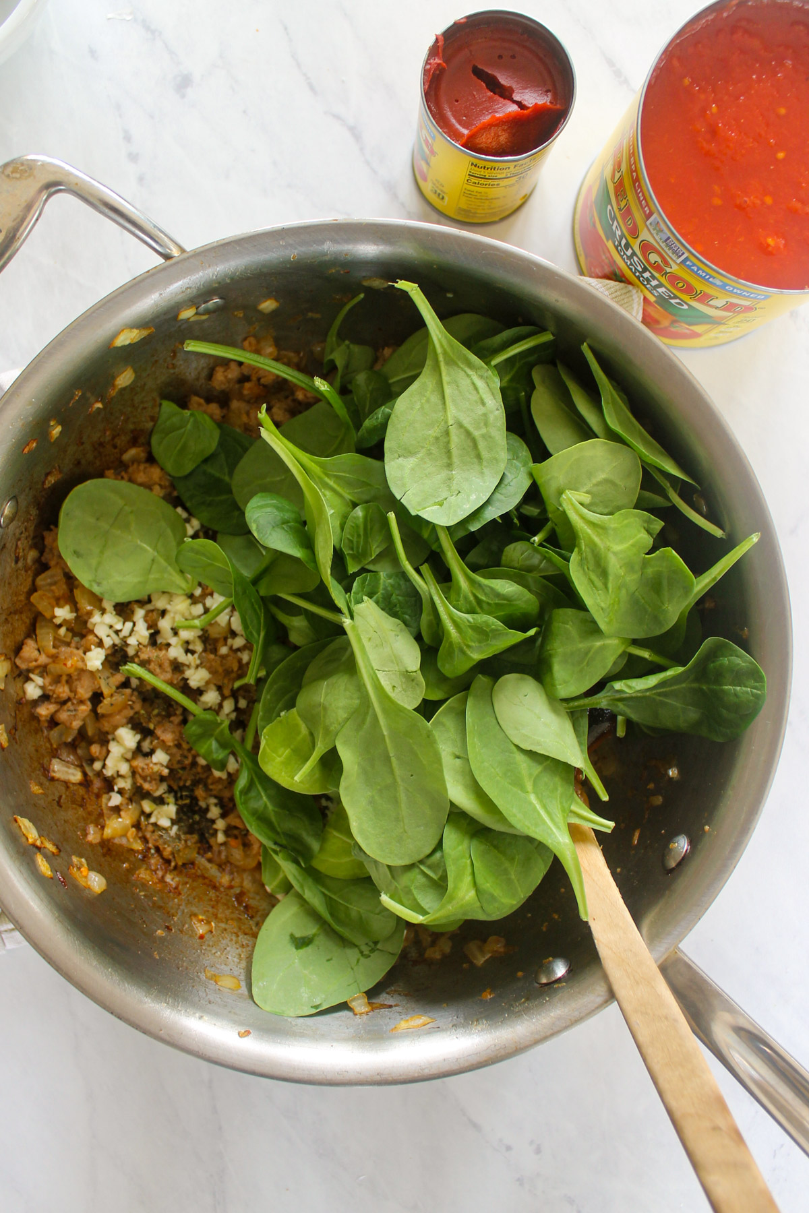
Based on the photo, the length of the spinach stem near (160, 685) is estimated at 33 millimeters.
Measured across, the spinach stem near (160, 685) comes to 3 millimeters.
Judging from the image, the baby spinach near (445, 430) is about 77 millimeters long.
The depth of the spinach stem near (160, 685) is 348 millimeters.
